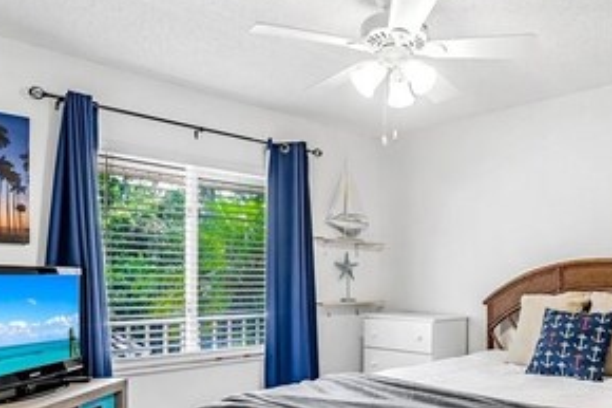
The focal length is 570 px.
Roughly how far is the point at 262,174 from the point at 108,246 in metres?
1.14

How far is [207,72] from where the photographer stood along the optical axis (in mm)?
3803

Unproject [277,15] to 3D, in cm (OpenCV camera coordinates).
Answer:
(-9, -85, 292)

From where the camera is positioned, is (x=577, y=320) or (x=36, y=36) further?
(x=36, y=36)

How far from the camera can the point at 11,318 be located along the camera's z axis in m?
2.93

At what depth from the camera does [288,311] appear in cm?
419

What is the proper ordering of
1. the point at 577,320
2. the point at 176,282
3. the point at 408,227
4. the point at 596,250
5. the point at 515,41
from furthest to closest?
the point at 408,227
the point at 176,282
the point at 596,250
the point at 577,320
the point at 515,41

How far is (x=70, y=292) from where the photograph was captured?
330 cm

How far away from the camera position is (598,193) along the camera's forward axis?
11.2 ft

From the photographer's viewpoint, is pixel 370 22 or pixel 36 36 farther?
pixel 36 36

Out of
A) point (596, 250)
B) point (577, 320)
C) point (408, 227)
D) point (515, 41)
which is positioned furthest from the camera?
point (408, 227)

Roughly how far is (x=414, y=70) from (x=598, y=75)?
1.46 meters

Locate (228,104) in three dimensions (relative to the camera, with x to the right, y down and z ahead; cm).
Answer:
(-47, -65, 431)

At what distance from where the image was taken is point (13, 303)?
2961 mm

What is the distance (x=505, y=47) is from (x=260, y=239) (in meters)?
2.51

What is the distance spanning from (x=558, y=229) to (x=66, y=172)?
2950 millimetres

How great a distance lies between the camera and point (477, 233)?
419 centimetres

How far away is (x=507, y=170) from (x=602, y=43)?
4.33 ft

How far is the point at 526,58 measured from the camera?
3142 millimetres

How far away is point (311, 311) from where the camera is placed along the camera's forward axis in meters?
4.25

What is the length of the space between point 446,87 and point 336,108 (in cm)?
167

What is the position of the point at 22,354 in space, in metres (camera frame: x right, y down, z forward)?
(-1.26, 0.71, 2.94)

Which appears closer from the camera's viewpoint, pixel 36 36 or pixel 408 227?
pixel 36 36
